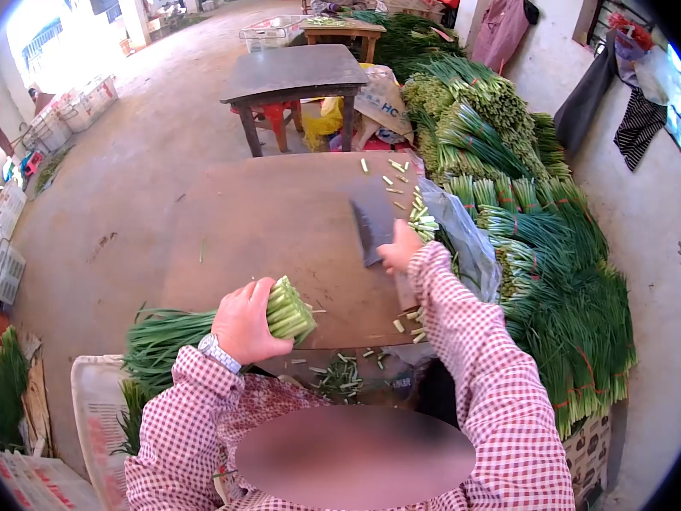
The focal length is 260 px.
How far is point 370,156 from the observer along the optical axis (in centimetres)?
63.4

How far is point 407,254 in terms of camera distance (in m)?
0.416

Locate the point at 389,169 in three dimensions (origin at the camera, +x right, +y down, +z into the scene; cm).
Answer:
(12.1, -21.3, 61.6)

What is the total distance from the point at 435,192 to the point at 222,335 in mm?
716

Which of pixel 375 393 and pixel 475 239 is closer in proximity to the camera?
pixel 475 239

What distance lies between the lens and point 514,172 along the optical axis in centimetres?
90.9

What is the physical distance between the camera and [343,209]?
1.841 ft

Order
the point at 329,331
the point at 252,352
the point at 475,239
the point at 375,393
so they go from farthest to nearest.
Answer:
the point at 375,393, the point at 475,239, the point at 329,331, the point at 252,352

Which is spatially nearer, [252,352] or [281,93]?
[252,352]

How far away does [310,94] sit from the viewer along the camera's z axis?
0.848m

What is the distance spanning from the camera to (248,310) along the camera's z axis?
31.7 cm

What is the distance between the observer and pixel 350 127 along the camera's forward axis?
1038 mm

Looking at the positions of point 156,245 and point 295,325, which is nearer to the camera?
point 295,325

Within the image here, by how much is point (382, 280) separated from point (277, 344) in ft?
0.798

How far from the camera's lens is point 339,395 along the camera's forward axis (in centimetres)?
74.8

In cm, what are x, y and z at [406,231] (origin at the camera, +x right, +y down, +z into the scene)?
(11.4, -4.1, 44.0)

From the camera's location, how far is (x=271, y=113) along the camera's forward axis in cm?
94.7

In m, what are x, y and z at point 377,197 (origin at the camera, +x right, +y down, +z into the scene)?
(0.084, -0.129, 0.571)

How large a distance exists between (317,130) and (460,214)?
82.3cm

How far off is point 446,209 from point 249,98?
79.8 centimetres

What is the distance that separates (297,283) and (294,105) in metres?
1.021

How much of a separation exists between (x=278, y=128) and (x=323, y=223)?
2.537ft

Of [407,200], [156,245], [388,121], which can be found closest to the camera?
[407,200]
